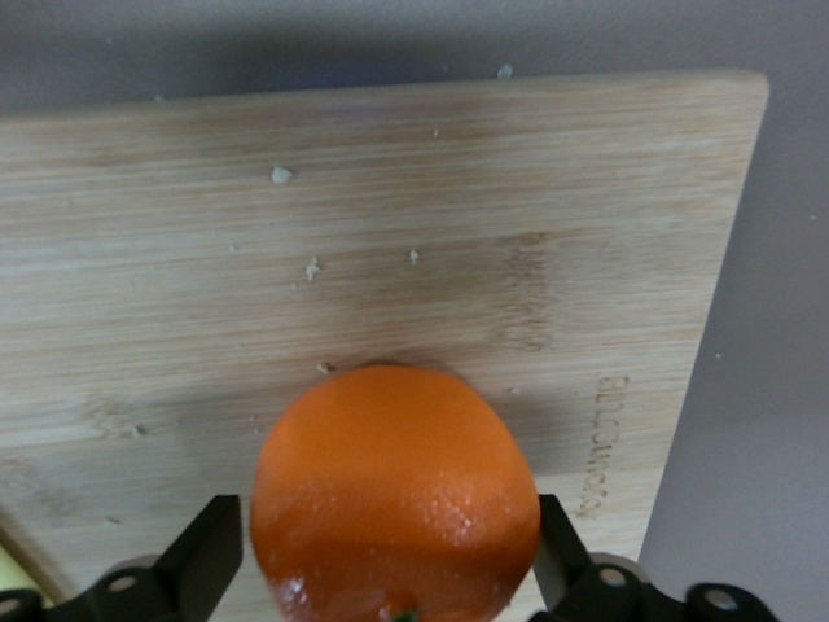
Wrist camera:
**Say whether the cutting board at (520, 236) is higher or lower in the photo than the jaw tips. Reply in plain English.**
In the photo, the cutting board at (520, 236) appears higher than the jaw tips.

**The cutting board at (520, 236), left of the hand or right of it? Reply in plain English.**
Relative to my fingers, the cutting board at (520, 236) is on my right.

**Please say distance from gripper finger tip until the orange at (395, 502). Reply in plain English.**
The distance separating the orange at (395, 502) from the fingertips is 2.4 inches.

